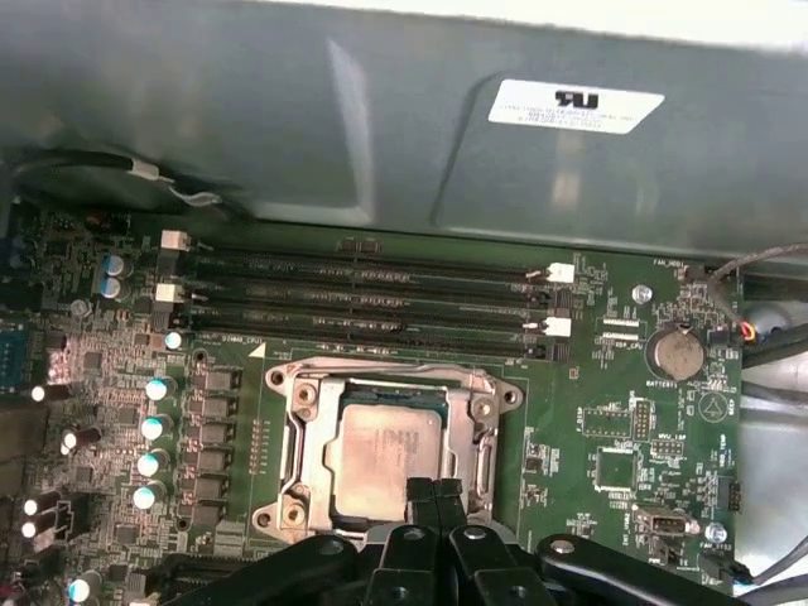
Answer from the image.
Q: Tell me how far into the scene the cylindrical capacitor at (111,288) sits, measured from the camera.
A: 19.3cm
